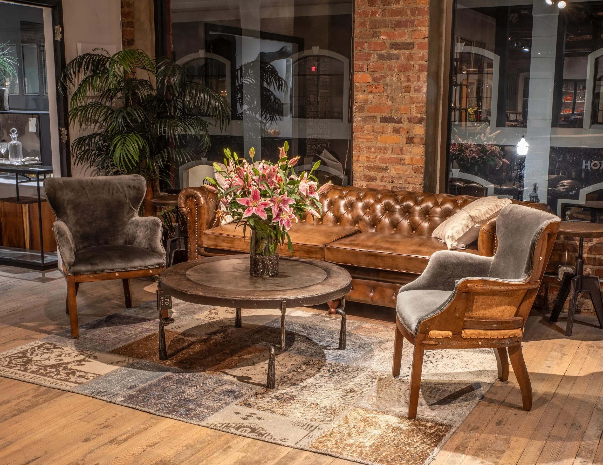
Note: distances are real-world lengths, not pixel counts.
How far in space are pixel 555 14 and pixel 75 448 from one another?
14.8ft

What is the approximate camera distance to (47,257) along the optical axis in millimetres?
6258

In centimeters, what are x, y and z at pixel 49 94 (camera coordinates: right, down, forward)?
(-236, -129, 585)

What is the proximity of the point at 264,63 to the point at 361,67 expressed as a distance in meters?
1.14

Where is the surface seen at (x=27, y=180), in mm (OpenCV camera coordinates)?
(-3025, -569, 6895)

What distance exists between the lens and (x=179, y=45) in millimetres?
6473

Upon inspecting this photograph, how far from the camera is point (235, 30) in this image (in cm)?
614

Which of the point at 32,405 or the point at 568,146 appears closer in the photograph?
the point at 32,405

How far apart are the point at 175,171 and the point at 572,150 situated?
3868mm

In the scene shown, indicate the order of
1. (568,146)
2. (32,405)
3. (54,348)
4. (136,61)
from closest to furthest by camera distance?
(32,405)
(54,348)
(568,146)
(136,61)

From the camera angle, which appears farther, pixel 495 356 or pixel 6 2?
pixel 6 2

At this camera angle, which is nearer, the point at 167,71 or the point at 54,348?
the point at 54,348

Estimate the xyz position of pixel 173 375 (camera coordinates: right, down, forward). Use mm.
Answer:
(-725, 805, 3529)

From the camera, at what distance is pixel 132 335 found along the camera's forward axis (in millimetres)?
4172

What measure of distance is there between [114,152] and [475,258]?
3.51 meters

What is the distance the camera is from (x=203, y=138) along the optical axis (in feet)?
20.7

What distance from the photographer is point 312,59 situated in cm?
578

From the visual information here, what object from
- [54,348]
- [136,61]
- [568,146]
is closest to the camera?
[54,348]

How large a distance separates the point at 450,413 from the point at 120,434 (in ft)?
5.23

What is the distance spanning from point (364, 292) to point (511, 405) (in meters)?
1.54

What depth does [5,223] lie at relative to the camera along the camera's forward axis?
21.9 feet

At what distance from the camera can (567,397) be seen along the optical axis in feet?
10.9

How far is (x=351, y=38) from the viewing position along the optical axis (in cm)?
557
